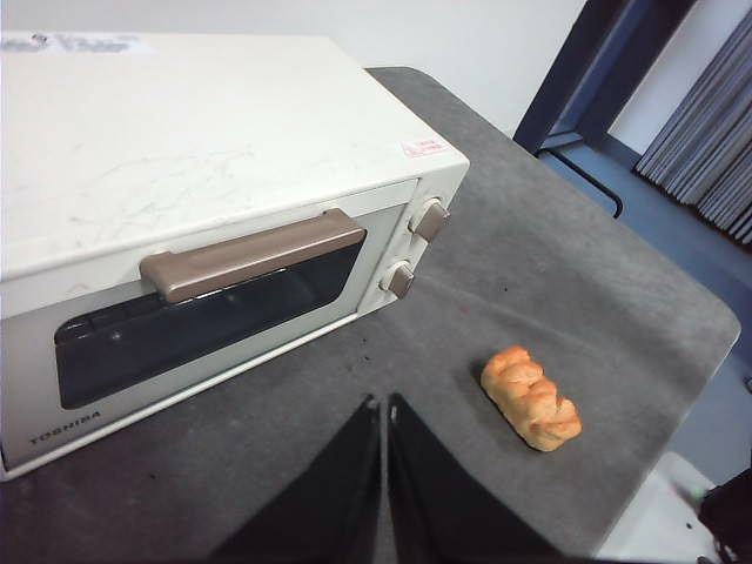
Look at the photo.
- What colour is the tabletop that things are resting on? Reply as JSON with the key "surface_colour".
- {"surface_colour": "dark grey"}
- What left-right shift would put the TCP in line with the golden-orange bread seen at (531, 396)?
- right by 0.138 meters
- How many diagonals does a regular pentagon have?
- Five diagonals
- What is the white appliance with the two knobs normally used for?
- Toasting or baking food
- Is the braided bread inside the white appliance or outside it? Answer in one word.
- Outside
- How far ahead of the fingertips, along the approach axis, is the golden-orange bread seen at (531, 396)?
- 0.332 meters
